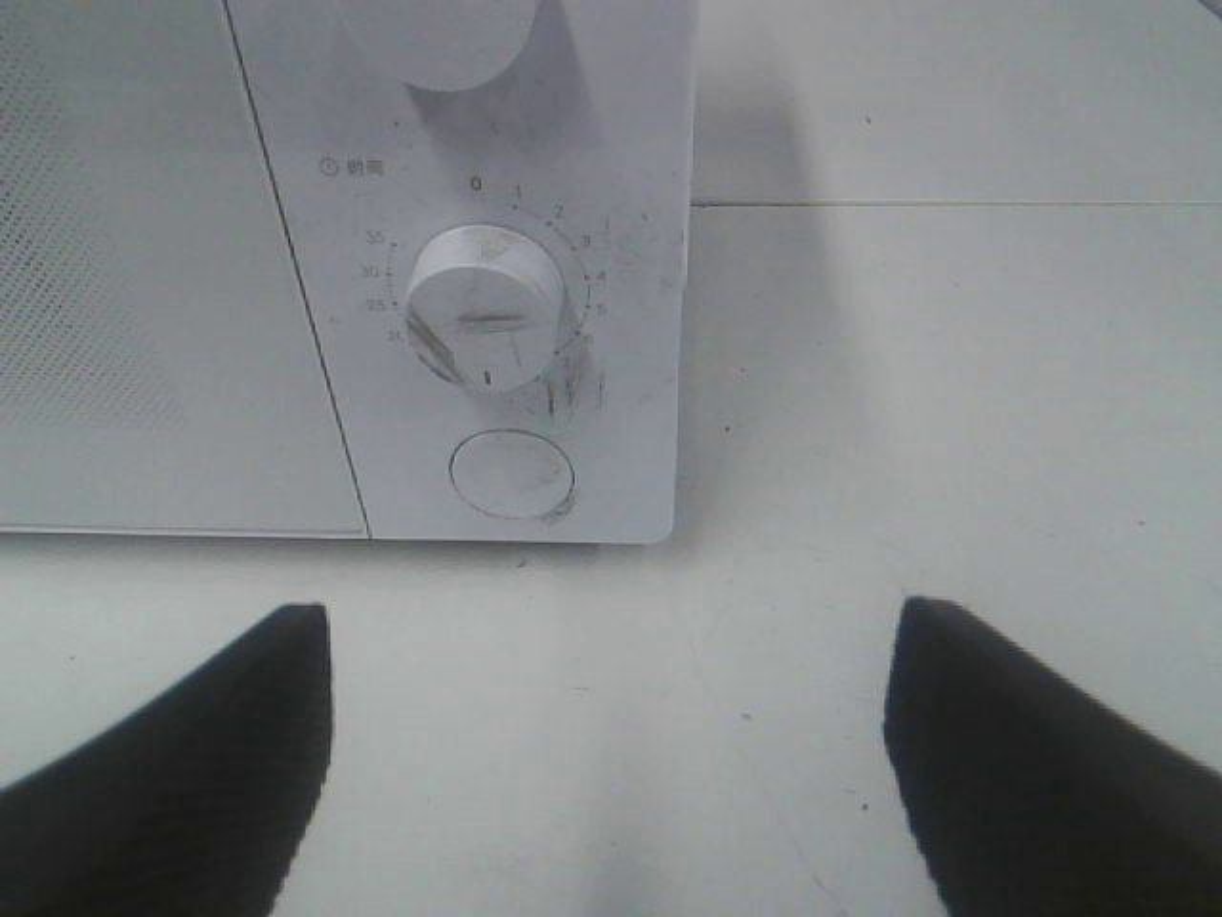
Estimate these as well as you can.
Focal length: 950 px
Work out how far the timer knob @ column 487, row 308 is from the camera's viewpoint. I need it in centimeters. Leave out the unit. 21.5
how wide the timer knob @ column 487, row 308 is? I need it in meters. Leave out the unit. 0.036
